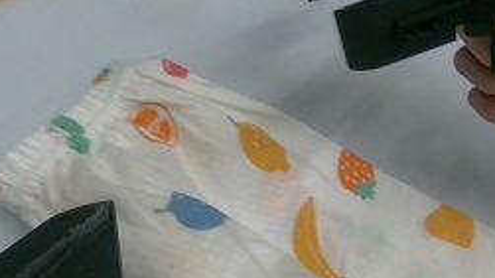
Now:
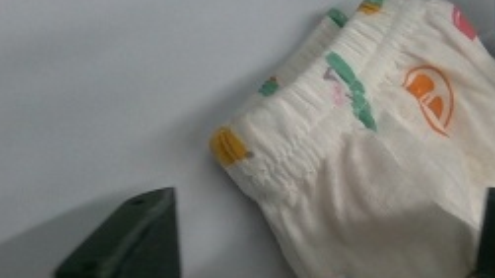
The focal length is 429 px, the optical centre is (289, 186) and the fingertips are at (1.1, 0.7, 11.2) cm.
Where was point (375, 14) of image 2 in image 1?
[103, 82]
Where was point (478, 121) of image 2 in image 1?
[192, 126]
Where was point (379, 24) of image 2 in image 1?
[105, 87]
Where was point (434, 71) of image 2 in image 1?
[154, 105]
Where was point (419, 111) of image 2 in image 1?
[137, 133]
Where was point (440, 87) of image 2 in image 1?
[162, 113]
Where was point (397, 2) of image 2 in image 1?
[116, 70]
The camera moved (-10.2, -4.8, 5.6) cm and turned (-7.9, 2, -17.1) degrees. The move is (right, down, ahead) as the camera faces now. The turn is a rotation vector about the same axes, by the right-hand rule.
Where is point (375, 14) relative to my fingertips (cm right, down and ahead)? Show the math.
Match in image 1: (103, 82)
Lens distortion: small
With the camera's turn undone = (103, 82) rotated by (7.9, -2, 17.1) degrees = (125, -42)
Shift in x = 125 - 375 = -250 px
Pixels from centre = 125 - 289 = -164 px
Depth = (focal length * move right - pixels from centre * move ahead) / shift = (429 * (-10.2) - (-164) * 5.6) / (-250) = (-4375.8 - (-918.4)) / (-250) = -3457.4 / (-250) = 13.8 cm
Right of the camera = (x - centre x) * depth / focal length = (375 - 289) * 13.8 / 429 = 2.8 cm
Down from the camera = (y - centre y) * depth / focal length = (14 - 186) * 13.8 / 429 = -5.5 cm
Offset = (right, down, depth) - fingertips = (2.8, -5.5, 13.8) - (1.1, 0.7, 11.2) = (1.7, -6.2, 2.6) cm
Would closing now pinch that exact spot? no
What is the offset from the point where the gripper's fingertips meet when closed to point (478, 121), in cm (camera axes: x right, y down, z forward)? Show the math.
Match in image 1: (192, 126)
Lens distortion: small
With the camera's turn undone = (192, 126) rotated by (7.9, -2, 17.1) degrees = (205, 35)
Shift in x = 205 - 478 = -273 px
Pixels from centre = 205 - 289 = -84 px
Depth = (focal length * move right - pixels from centre * move ahead) / shift = (429 * (-10.2) - (-84) * 5.6) / (-273) = (-4375.8 - (-470.4)) / (-273) = -3905.4 / (-273) = 14.3 cm
Right of the camera = (x - centre x) * depth / focal length = (478 - 289) * 14.3 / 429 = 6.3 cm
Down from the camera = (y - centre y) * depth / focal length = (121 - 186) * 14.3 / 429 = -2.2 cm
Offset = (right, down, depth) - fingertips = (6.3, -2.2, 14.3) - (1.1, 0.7, 11.2) = (5.2, -2.9, 3.1) cm
Would closing now pinch that exact spot? no
